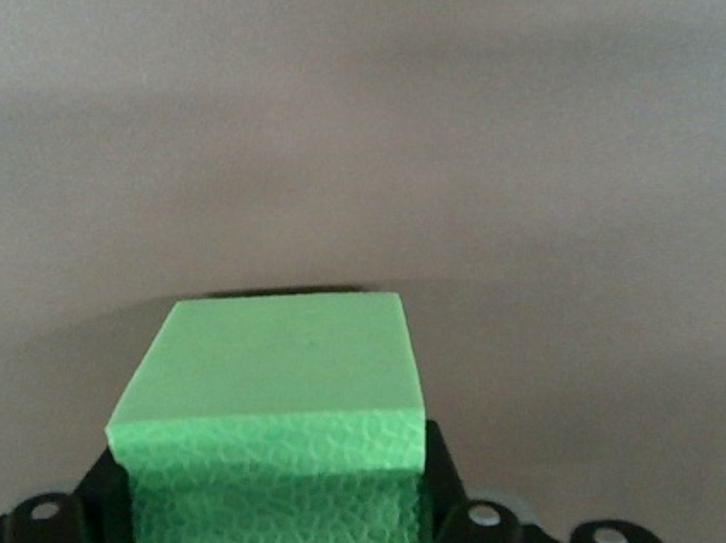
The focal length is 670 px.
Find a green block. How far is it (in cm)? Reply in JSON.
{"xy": [264, 432], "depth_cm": 12.3}
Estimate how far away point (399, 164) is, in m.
0.178
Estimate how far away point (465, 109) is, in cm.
17.4
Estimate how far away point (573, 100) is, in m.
0.175
